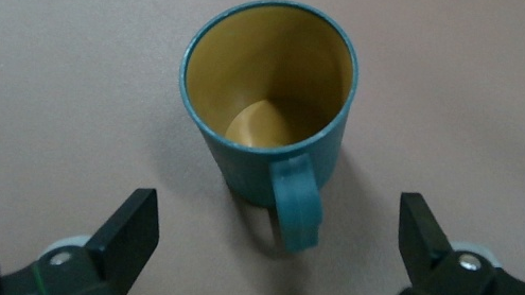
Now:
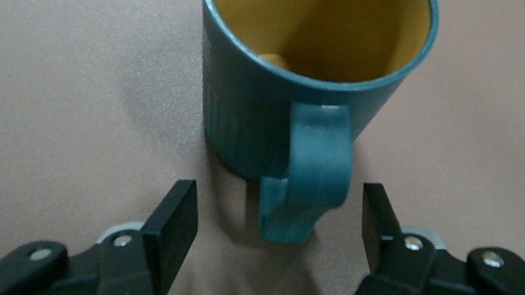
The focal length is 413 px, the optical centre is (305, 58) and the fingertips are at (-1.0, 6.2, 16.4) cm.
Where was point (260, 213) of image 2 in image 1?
[281, 233]
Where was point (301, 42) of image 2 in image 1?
[279, 86]
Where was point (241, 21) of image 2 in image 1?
[228, 88]
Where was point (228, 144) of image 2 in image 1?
[243, 189]
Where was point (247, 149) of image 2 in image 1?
[256, 191]
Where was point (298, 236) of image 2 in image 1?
[310, 243]
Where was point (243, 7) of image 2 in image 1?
[225, 80]
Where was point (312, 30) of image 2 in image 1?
[283, 75]
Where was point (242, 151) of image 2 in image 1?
[254, 192]
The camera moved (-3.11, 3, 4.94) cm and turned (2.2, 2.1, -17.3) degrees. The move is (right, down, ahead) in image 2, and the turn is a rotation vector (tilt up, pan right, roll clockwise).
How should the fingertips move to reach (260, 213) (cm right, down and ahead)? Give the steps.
Same point in image 1: (281, 233)
Lens distortion: small
With the camera's turn undone = (281, 233) rotated by (-2.2, -2.1, 17.3) degrees = (211, 235)
Disparity in x = 211 - 260 = -49 px
Pixels from centre = 211 - 305 = -94 px
Depth = (focal length * move right - pixels from centre * move ahead) / disparity = (413 * (-3.11) - (-94) * 4.94) / (-49) = (-1284.43 - (-464.36)) / (-49) = -820.07 / (-49) = 16.7 cm
Right of the camera = (x - centre x) * depth / focal length = (260 - 305) * 16.7 / 413 = -1.8 cm
Down from the camera = (y - centre y) * depth / focal length = (213 - 58) * 16.7 / 413 = 6.3 cm
Offset = (right, down, depth) - fingertips = (-1.8, 6.3, 16.7) - (-1.0, 6.2, 16.4) = (-0.8, 0.1, 0.3) cm
Is that point where the fingertips would close? yes
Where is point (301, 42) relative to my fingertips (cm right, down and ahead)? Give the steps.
Same point in image 1: (279, 86)
Lens distortion: small
With the camera's turn undone = (279, 86) rotated by (-2.2, -2.1, 17.3) degrees = (254, 91)
Disparity in y = 91 - 42 = 49 px
Pixels from centre = 91 - 58 = 33 px
Depth = (focal length * move down - pixels from centre * move ahead) / disparity = (413 * 3 - 33 * 4.94) / 49 = (1239 - 163.02) / 49 = 1075.98 / 49 = 22.0 cm
Right of the camera = (x - centre x) * depth / focal length = (301 - 305) * 22.0 / 413 = -0.2 cm
Down from the camera = (y - centre y) * depth / focal length = (42 - 58) * 22.0 / 413 = -0.9 cm
Offset = (right, down, depth) - fingertips = (-0.2, -0.9, 22.0) - (-1.0, 6.2, 16.4) = (0.8, -7.1, 5.6) cm
Is that point where the fingertips would close? no
